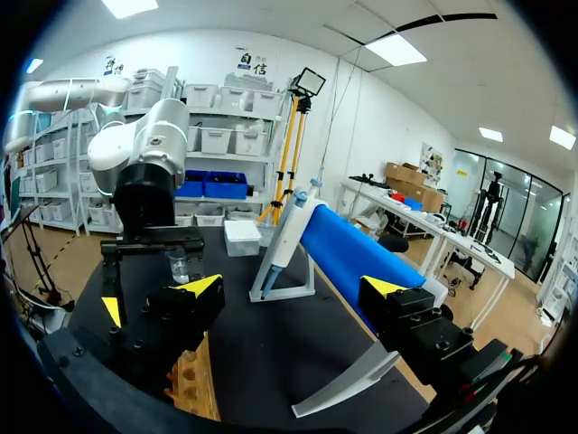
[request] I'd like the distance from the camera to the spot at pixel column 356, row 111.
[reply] 2509 mm.
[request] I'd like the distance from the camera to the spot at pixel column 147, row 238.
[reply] 165 mm.
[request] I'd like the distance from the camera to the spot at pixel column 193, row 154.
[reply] 1516 mm.
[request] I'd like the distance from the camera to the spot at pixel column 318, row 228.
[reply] 264 mm.
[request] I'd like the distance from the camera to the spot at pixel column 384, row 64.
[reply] 1893 mm.
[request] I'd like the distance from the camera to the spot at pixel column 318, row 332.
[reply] 343 mm.
